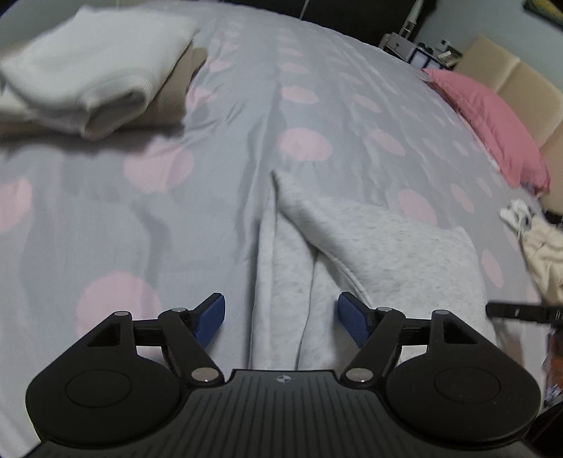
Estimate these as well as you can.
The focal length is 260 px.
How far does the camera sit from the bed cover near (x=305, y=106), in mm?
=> approximately 389 mm
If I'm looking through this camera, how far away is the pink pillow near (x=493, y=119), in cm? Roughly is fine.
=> approximately 75 cm
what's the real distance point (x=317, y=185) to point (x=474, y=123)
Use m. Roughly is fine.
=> approximately 1.03 m
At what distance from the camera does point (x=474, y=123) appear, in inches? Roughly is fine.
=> approximately 32 in
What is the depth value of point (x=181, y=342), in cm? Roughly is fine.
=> approximately 8 cm
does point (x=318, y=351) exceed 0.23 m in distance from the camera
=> no
